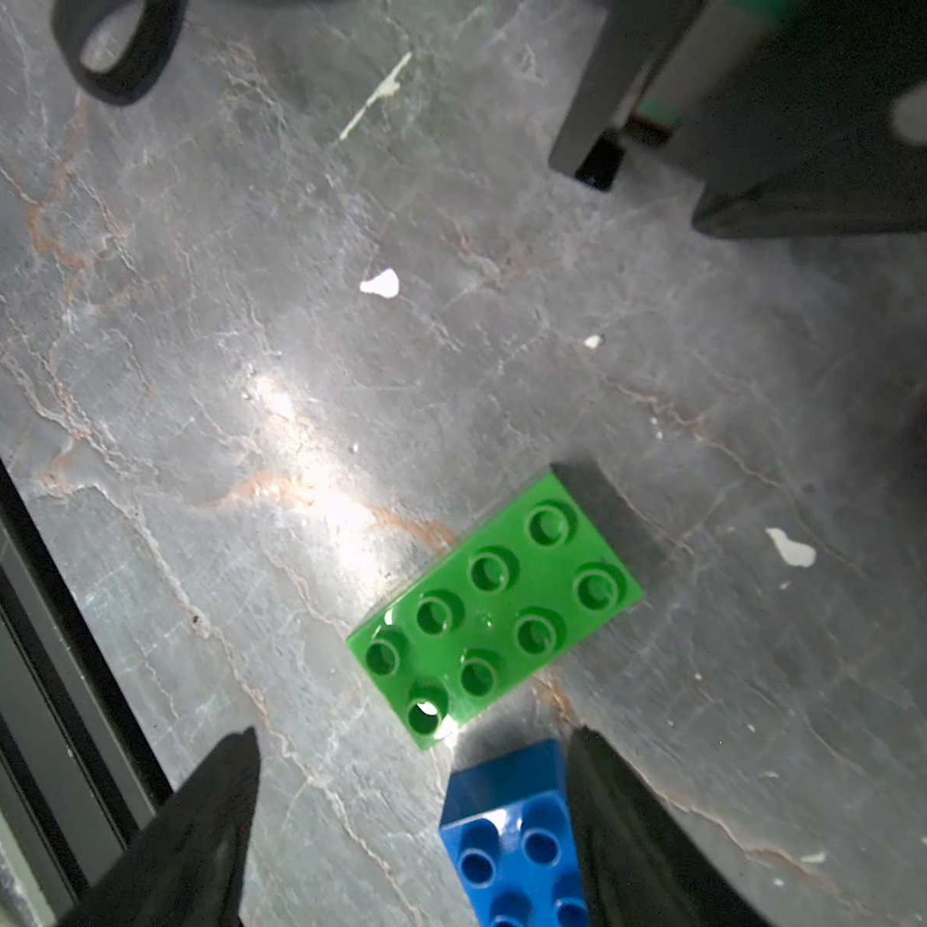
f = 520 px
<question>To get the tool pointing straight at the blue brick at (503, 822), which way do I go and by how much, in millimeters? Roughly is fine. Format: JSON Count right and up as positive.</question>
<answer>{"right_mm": 20, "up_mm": -39}</answer>
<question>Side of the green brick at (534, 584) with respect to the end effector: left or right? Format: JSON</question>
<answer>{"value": "right"}</answer>
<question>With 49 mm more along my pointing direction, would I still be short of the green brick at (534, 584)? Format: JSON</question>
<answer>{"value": false}</answer>
